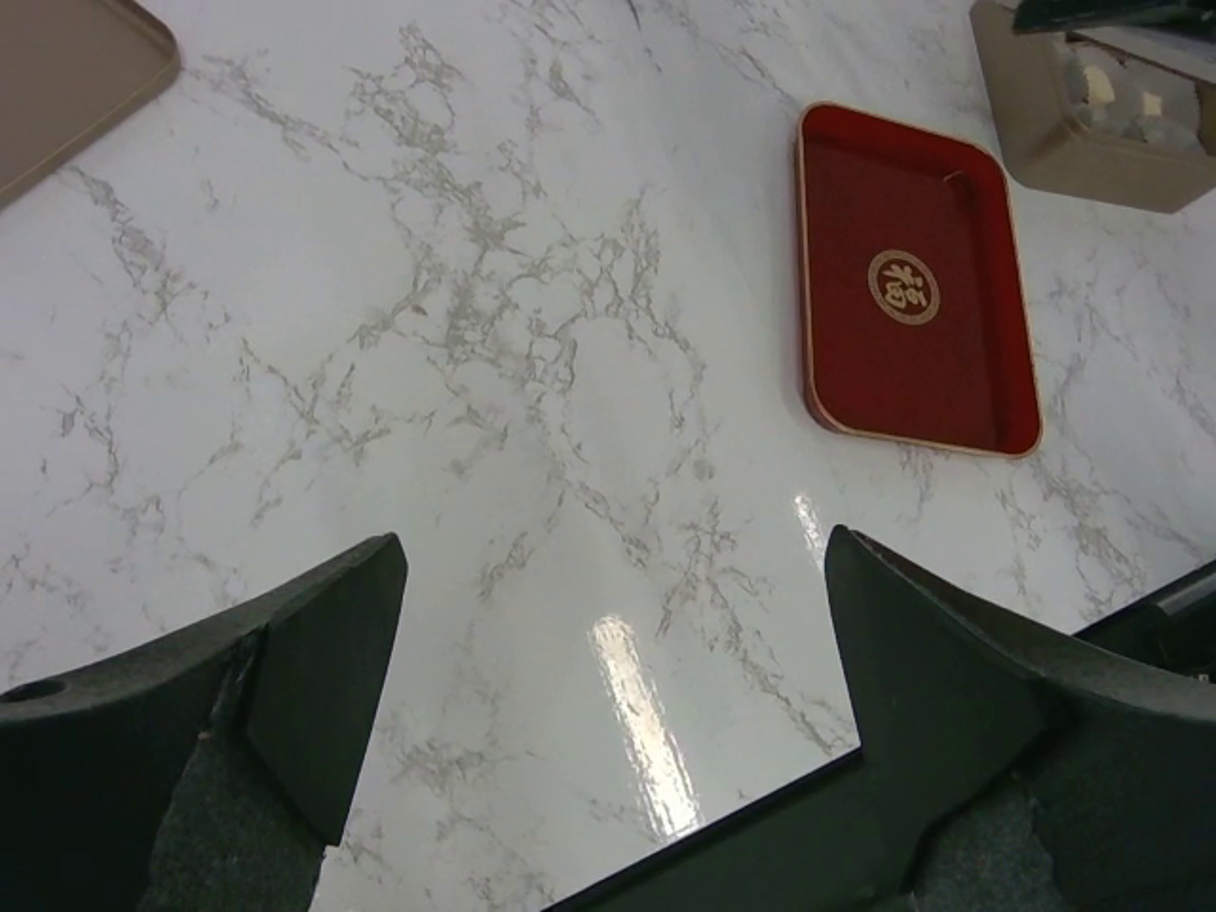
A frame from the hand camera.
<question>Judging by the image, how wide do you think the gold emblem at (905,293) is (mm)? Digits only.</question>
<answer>56</answer>
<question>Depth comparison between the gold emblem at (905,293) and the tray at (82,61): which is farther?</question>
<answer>gold emblem</answer>
